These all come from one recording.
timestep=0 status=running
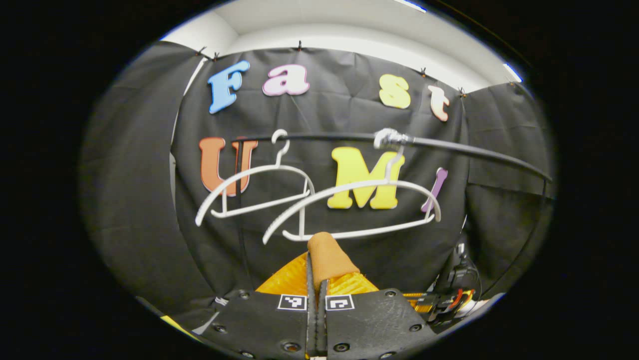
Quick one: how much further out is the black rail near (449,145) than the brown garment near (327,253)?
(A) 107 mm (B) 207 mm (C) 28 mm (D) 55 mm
(D)
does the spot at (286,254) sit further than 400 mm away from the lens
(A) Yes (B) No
(A)
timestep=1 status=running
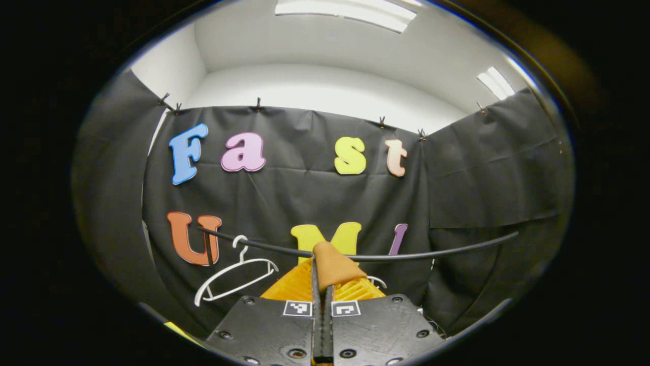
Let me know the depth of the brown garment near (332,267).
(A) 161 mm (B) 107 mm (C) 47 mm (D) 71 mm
(B)
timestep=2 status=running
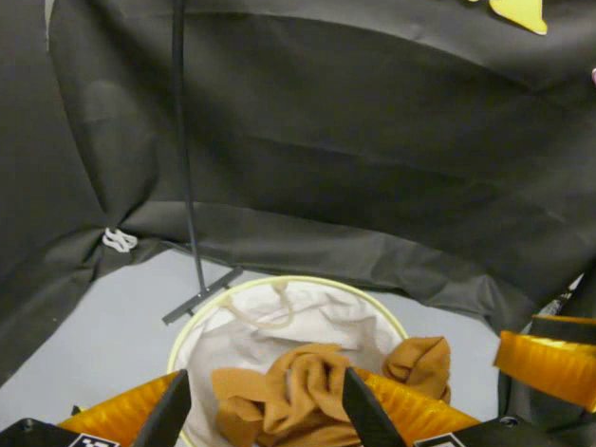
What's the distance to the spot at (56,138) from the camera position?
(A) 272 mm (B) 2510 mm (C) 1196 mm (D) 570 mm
(D)
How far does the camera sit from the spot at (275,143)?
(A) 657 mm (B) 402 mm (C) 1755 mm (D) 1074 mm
(A)
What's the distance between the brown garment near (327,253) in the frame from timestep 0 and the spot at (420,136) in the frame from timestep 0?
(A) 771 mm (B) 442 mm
(A)
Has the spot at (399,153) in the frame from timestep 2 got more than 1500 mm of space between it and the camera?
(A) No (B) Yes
(A)
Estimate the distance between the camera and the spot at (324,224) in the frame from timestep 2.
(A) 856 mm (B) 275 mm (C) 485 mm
(A)
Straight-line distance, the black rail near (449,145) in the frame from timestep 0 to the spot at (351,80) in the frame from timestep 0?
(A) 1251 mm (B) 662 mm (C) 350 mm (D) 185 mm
(B)
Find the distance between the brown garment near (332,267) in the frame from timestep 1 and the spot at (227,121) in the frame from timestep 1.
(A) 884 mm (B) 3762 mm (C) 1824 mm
(A)
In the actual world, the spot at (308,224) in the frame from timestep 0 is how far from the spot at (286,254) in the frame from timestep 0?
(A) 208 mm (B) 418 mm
(A)
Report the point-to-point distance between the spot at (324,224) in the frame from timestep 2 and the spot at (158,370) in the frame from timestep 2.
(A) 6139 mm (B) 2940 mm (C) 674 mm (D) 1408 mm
(C)
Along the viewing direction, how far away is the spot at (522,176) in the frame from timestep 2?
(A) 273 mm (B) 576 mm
(B)
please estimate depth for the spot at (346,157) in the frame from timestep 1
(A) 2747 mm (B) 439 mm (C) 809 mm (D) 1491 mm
(C)
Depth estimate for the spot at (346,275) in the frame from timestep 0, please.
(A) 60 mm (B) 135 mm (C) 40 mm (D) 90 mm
(D)
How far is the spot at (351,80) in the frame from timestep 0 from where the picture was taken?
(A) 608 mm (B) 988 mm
(A)
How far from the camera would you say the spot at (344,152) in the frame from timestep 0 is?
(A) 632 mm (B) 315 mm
(A)
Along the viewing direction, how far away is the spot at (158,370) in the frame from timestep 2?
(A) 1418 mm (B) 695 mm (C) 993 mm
(B)
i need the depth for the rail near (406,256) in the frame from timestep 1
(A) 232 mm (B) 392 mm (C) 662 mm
(A)
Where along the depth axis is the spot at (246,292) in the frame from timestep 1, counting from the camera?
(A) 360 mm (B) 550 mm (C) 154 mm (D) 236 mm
(B)
